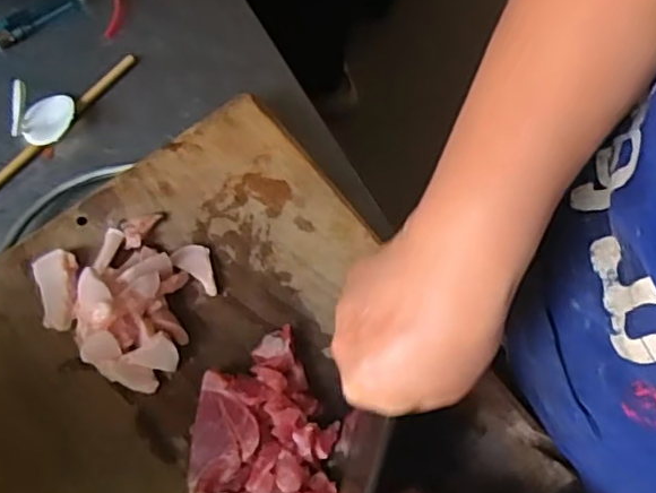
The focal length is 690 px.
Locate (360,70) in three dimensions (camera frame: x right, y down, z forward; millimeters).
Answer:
(65, -354, 1384)

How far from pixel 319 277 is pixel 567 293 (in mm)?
165

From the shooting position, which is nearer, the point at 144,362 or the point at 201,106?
the point at 144,362

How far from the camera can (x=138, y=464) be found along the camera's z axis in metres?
0.436

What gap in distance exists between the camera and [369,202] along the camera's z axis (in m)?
0.515

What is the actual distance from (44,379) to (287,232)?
188 millimetres

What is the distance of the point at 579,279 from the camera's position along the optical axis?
1.247 feet

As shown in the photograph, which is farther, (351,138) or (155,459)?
(351,138)

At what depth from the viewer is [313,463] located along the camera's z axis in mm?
432

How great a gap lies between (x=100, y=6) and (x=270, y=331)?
0.319 meters

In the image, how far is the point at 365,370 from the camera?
13.60 inches

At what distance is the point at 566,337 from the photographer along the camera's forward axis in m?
0.387

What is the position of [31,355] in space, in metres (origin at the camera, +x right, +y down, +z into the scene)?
(-0.196, 0.072, 0.452)

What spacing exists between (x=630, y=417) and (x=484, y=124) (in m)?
0.170

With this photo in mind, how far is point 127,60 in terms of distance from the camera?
55.1 cm

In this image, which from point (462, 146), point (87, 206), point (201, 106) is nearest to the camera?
point (462, 146)

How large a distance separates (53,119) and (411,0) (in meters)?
0.998

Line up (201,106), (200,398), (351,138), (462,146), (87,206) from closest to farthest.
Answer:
1. (462,146)
2. (200,398)
3. (87,206)
4. (201,106)
5. (351,138)

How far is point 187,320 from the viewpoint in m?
0.467

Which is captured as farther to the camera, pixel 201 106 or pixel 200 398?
pixel 201 106

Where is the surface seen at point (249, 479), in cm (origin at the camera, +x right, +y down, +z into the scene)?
(-4.7, 14.0, 41.5)

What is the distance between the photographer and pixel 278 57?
563 millimetres

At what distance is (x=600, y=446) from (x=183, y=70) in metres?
0.404
